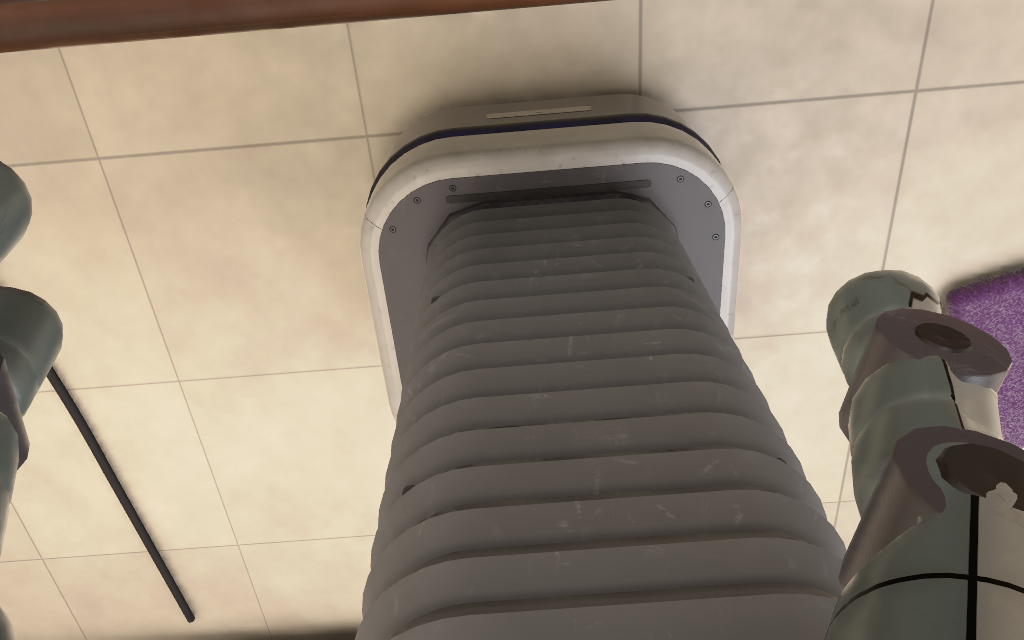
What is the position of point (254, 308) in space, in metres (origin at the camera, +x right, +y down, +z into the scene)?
(-0.425, -0.019, 1.251)

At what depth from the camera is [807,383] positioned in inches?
53.16

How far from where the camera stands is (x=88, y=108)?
1.08 meters

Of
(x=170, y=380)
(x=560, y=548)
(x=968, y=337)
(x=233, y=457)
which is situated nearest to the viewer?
(x=968, y=337)

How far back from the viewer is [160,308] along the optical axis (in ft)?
4.09

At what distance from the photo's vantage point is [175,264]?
3.963 feet

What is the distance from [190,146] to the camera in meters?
1.11

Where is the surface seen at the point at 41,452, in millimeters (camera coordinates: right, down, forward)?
(-865, 244, 1392)

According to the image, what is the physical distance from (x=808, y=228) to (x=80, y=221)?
113.6 centimetres

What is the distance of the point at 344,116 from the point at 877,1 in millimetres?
757

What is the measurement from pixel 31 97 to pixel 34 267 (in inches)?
10.95

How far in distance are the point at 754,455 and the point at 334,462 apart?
3.523ft

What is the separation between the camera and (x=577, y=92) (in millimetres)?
1086

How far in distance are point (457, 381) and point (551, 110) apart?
54.2 cm

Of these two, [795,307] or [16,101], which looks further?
[795,307]

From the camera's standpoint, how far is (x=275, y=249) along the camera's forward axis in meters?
1.20

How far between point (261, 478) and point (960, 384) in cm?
146.4

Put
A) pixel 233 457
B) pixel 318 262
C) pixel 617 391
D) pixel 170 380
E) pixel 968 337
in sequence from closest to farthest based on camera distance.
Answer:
1. pixel 968 337
2. pixel 617 391
3. pixel 318 262
4. pixel 170 380
5. pixel 233 457

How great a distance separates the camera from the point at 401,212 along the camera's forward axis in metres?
0.90

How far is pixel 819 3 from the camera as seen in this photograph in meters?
1.03

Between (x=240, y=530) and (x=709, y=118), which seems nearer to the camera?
(x=709, y=118)

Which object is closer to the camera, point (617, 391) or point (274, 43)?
point (617, 391)

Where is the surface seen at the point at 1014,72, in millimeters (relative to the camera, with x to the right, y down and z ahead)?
(720, -355, 1085)
